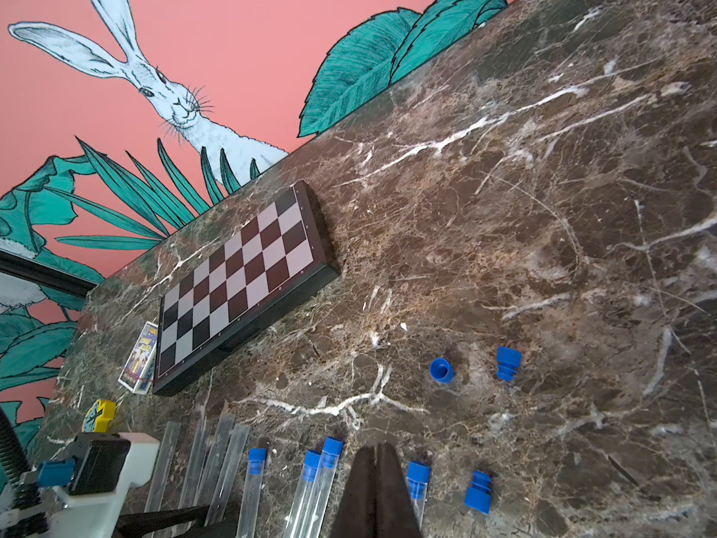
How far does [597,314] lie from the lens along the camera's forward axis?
0.208 m

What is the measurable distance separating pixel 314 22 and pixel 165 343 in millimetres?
442

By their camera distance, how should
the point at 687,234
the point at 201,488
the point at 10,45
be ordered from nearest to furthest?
the point at 687,234, the point at 201,488, the point at 10,45

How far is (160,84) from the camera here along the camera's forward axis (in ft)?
1.505

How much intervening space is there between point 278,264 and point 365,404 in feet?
0.591

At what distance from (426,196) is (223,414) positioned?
1.047 feet

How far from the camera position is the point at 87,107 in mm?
473

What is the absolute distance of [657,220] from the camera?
0.212 metres

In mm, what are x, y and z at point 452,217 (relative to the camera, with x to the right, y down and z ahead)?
(92, -46, 303)

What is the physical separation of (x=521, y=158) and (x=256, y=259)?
309mm

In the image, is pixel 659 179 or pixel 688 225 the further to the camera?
pixel 659 179

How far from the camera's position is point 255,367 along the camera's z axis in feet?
1.187

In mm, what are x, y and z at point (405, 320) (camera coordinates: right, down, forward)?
(43, 44, 285)

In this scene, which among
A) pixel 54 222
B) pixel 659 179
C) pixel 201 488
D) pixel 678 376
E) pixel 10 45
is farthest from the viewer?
pixel 54 222

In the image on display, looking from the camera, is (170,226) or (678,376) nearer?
(678,376)

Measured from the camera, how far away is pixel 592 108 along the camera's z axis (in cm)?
27.2

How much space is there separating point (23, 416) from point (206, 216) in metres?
0.514

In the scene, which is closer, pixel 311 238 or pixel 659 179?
pixel 659 179

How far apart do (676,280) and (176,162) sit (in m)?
0.653

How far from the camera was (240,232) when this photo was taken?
43.8 centimetres

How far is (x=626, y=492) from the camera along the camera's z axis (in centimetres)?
16.7

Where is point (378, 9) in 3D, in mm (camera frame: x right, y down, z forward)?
(26, -312, 414)

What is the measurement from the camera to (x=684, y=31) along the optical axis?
257mm
